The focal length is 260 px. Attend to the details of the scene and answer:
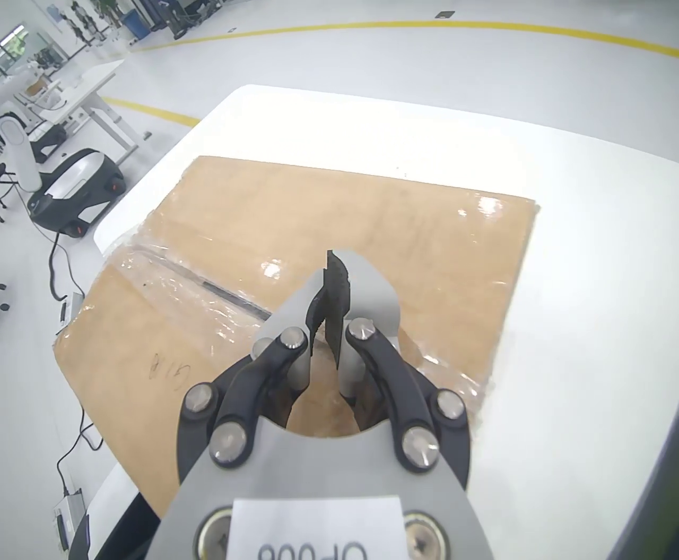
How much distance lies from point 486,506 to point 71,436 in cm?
172.2

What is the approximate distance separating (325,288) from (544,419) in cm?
25.0

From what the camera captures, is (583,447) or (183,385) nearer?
(183,385)

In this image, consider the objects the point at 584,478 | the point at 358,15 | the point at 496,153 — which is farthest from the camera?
the point at 358,15

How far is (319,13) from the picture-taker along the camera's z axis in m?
2.427

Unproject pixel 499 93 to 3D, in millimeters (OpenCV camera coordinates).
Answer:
(871, -896, 1202)

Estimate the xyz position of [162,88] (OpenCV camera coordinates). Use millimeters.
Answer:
(-1949, -2143, 2873)

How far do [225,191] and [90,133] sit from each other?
4164 millimetres

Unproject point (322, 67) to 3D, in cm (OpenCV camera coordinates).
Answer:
(-4.4, -155.3, 188.3)

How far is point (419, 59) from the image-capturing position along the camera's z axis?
1535 millimetres

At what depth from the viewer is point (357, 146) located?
0.443 meters

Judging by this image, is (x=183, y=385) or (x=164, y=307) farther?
(x=164, y=307)

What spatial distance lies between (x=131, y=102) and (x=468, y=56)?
148.52 inches

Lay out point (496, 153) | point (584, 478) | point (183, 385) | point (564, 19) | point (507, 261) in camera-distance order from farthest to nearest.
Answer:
point (564, 19)
point (496, 153)
point (584, 478)
point (183, 385)
point (507, 261)

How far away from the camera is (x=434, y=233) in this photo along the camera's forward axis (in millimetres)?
147

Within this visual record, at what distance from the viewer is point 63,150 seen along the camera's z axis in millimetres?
2966

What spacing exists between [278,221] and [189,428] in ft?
0.487

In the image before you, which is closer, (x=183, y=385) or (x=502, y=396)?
(x=183, y=385)

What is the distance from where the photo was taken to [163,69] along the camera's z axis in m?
3.256

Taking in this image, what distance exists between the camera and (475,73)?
1319 millimetres

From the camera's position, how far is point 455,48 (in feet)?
4.860

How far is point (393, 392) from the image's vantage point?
6.8cm

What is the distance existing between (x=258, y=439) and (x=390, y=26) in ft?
8.818
